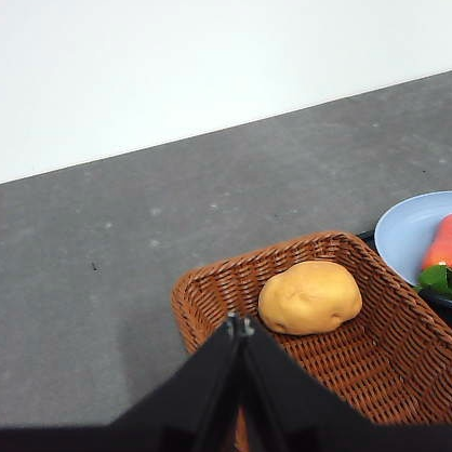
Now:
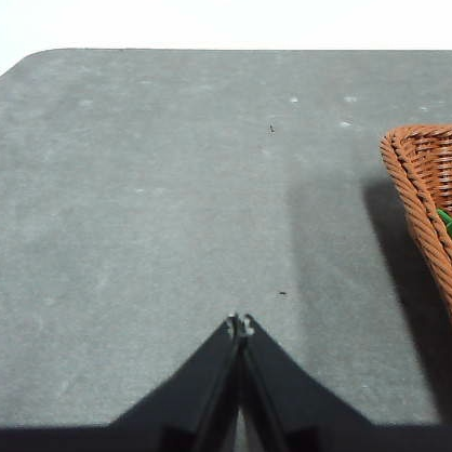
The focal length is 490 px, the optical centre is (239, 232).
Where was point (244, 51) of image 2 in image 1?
[54, 172]
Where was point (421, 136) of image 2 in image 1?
[200, 279]
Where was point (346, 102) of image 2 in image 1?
[152, 215]
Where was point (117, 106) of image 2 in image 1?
out of view
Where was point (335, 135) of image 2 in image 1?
[148, 259]
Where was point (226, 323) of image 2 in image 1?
on the gripper
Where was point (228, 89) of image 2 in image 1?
[47, 228]
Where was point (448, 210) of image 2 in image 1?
hidden
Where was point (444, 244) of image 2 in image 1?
hidden
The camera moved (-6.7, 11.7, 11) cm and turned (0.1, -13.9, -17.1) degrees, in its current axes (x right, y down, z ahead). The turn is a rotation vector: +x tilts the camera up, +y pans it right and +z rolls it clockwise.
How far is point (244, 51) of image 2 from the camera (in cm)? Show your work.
In image 1: (54, 172)
Lens distortion: small
Corrected for the turn = (54, 172) rotated by (-0.1, 13.9, 17.1) degrees = (203, 144)
Shift in y = 144 − 51 = 93 px
Pixels from centre = 144 − 232 = -88 px
Depth = (focal length × move down − pixels from centre × move ahead) ÷ shift = (490 × 11.7 − (-88) × 11) ÷ 93 = (5733 − (-968)) ÷ 93 = 6701 ÷ 93 = 72.1 cm
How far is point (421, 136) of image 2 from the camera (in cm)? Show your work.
In image 1: (200, 279)
Lens distortion: small
Corrected for the turn = (200, 279) rotated by (-0.1, 13.9, 17.1) degrees = (305, 284)
Shift in y = 284 − 136 = 148 px
Pixels from centre = 284 − 232 = 52 px
Depth = (focal length × move down − pixels from centre × move ahead) ÷ shift = (490 × 11.7 − 52 × 11) ÷ 148 = (5733 − 572) ÷ 148 = 5161 ÷ 148 = 34.9 cm
